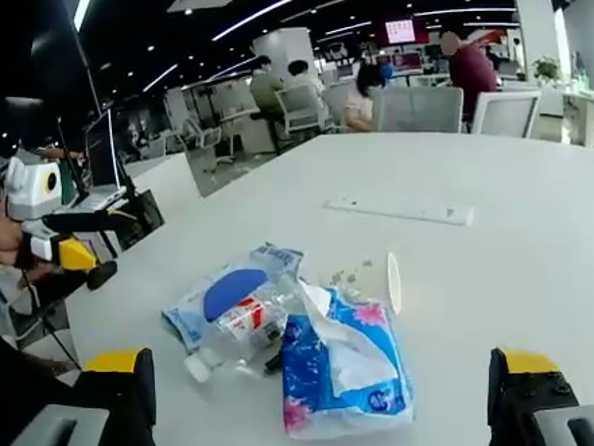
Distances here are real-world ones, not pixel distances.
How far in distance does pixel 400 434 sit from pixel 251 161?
4.202 meters

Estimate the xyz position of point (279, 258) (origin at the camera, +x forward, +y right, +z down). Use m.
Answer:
(0.448, -0.028, 0.055)

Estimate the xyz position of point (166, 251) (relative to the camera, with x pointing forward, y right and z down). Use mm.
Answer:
(634, -315, 67)

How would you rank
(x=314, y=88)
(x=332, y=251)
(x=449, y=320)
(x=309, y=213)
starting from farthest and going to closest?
(x=314, y=88), (x=309, y=213), (x=332, y=251), (x=449, y=320)

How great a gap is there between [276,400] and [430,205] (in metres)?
0.438

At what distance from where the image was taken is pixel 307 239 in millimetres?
520

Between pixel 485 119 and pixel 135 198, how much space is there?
1.436 meters

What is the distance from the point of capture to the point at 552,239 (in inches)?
12.52

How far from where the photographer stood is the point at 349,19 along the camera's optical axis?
4696 mm

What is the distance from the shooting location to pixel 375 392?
191mm

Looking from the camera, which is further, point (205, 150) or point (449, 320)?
point (205, 150)

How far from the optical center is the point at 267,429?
0.745ft

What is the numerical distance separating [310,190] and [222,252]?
284mm

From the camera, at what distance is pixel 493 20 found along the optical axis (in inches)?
136.73

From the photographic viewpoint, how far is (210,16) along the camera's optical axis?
3887 mm

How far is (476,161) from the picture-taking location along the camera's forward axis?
64.3 cm

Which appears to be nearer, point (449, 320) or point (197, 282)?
point (449, 320)

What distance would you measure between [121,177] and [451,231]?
102.7cm

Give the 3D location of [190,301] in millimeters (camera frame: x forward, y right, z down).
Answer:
(419, -170, 123)

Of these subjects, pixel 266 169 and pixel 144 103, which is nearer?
pixel 266 169

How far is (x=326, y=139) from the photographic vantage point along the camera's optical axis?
1.191 metres

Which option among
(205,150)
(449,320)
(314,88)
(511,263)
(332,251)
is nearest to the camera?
(449,320)

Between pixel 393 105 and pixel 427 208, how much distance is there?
2.834 feet
